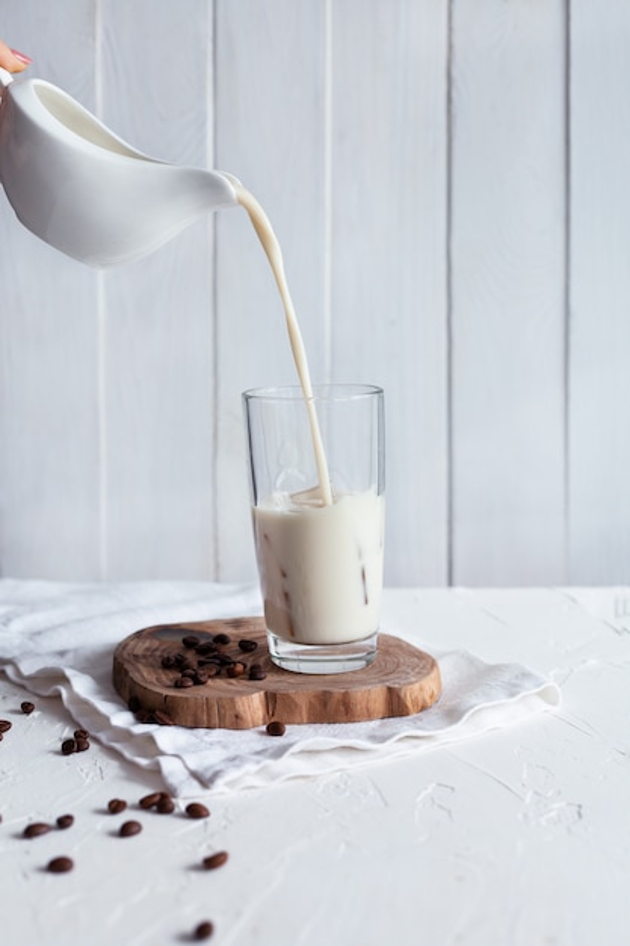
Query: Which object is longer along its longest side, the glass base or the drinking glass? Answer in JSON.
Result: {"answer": "drinking glass"}
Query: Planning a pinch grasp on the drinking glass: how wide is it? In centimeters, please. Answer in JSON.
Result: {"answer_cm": 6.4}
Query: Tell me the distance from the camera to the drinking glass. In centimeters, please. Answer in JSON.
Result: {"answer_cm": 86.0}
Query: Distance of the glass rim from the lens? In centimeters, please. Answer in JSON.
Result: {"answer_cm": 91.2}
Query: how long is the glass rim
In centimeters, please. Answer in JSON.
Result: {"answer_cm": 7.3}
